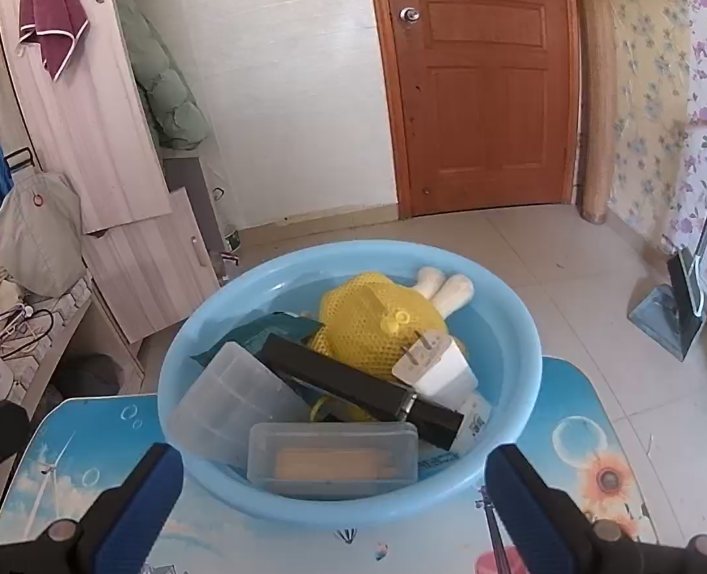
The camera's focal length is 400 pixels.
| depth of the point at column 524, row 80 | 142.8 centimeters |
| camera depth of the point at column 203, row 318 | 29.6 centimeters |
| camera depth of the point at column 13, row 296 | 76.0 centimeters |
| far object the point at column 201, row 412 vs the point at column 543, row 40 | The point at column 543, row 40 |
